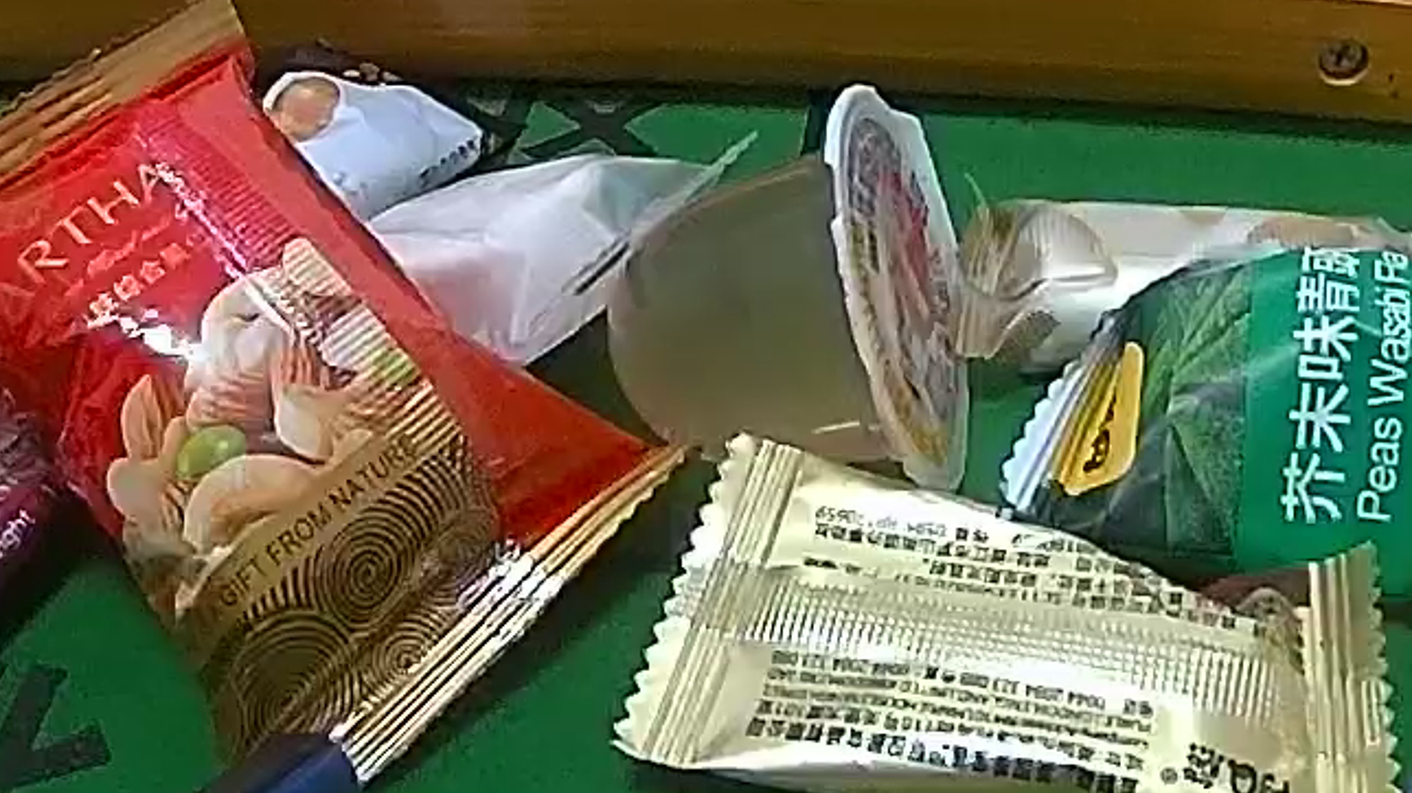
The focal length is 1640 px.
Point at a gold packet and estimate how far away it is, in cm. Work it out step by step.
Location: (1025, 669)
Edge pixels: (668, 597), (1394, 737)
Span in the image = sqrt((1394 - 668)^2 + (737 - 597)^2) = 739 px
True span ≈ 7.7 cm
Depth = focal length * true span / span in the image = 1640 * 7.7 / 739 = 17.1 cm
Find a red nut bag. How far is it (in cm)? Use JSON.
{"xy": [253, 384], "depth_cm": 15.9}
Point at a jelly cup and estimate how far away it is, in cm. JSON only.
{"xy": [781, 318], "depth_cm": 18.0}
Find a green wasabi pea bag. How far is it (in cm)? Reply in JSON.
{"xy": [1327, 426], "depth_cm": 18.2}
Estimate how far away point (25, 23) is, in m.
0.263
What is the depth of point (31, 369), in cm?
16.0
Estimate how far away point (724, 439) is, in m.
0.185
